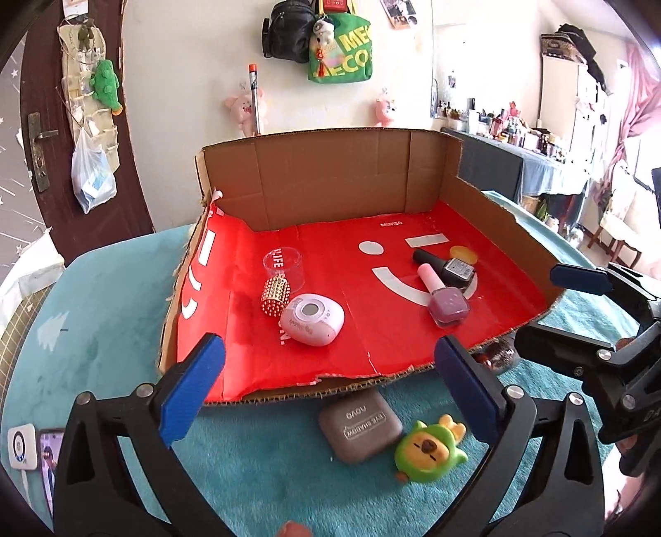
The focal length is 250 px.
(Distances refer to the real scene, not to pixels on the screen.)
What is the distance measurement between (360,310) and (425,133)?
26.9cm

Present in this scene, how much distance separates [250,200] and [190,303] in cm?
18.1

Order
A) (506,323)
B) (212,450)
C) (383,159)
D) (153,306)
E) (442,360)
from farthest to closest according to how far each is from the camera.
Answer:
(383,159)
(153,306)
(506,323)
(212,450)
(442,360)

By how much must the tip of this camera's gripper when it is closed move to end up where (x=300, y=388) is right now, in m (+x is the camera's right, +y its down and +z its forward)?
(-0.018, 0.046, 0.022)

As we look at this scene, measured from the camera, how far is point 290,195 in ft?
1.12

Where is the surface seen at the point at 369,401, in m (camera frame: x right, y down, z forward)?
(0.029, 0.095, 0.155)

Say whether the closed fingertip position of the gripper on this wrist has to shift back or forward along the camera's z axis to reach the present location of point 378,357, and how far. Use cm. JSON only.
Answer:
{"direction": "forward", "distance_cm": 6.8}

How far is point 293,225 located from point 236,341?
209 mm

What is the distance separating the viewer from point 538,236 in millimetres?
364

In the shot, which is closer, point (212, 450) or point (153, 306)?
point (212, 450)

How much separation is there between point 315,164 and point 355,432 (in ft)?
1.00

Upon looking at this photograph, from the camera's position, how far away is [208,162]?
28.6 centimetres

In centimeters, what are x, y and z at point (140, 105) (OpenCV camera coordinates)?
(-96.7, -81.4, 85.2)

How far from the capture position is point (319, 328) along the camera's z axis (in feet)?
0.65

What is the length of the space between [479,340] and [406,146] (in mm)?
273

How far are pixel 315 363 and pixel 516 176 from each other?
1279mm

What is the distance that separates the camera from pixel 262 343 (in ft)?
0.69

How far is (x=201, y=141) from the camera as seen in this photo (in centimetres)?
109.5

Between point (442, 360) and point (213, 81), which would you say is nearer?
point (442, 360)

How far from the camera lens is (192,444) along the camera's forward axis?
0.440 feet

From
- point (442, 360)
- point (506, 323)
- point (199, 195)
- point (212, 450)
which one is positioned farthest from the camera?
point (199, 195)

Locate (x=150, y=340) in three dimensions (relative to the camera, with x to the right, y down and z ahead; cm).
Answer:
(-18.3, 7.9, 20.7)

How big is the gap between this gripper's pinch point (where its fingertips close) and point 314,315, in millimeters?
75

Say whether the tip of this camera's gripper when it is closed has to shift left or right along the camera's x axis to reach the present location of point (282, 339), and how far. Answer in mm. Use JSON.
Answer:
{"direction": "left", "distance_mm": 40}

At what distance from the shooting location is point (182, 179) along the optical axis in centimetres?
118.4

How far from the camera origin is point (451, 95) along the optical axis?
1261 millimetres

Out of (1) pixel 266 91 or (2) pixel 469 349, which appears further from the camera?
(1) pixel 266 91
